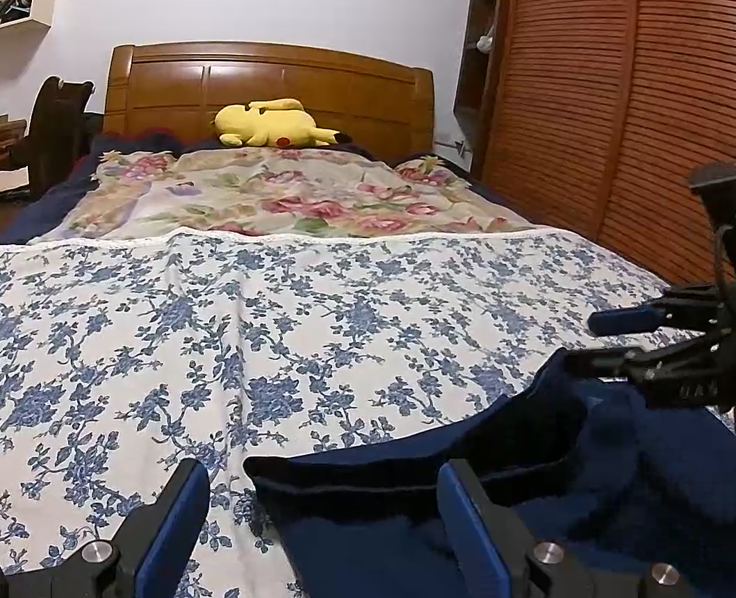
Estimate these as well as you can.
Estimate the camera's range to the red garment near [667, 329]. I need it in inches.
no red garment in this image
How far is the navy garment near [402, 562] from me, looking through this camera, in inches?
8.0
